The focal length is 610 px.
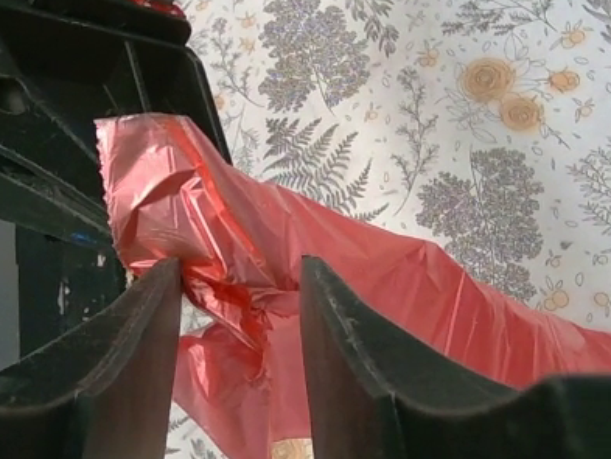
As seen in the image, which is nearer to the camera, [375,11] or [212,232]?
[212,232]

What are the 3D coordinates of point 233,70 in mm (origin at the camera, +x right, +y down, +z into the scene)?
(-70, -156, 589)

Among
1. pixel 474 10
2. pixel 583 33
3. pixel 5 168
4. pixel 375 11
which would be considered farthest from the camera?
pixel 375 11

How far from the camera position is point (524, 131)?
46.8cm

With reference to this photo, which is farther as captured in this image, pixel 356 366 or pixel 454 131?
pixel 454 131

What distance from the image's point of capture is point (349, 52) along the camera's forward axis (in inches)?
21.53

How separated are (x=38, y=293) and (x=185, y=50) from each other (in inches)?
19.27

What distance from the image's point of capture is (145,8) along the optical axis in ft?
0.539

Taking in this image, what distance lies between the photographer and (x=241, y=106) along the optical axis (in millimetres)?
572

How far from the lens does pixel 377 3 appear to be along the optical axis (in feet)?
1.815

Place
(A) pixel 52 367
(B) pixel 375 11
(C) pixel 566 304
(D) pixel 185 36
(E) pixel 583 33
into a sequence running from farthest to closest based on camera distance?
1. (B) pixel 375 11
2. (E) pixel 583 33
3. (C) pixel 566 304
4. (D) pixel 185 36
5. (A) pixel 52 367

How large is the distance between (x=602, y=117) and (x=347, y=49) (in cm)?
21.6

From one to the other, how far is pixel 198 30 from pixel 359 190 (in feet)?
0.875

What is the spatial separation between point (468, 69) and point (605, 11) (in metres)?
0.106

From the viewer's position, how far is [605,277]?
1.377 feet

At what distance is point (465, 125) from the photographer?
0.487 meters

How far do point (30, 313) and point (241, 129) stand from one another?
278 millimetres

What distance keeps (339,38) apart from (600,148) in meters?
0.239

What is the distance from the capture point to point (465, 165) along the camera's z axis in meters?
0.476

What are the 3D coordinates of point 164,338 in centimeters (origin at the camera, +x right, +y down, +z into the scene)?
(-2.7, 2.0, 11.4)

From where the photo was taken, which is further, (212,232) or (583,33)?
(583,33)

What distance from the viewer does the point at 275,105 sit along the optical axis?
55.8 cm

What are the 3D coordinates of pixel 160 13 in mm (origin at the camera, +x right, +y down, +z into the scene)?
(-41, -62, 169)
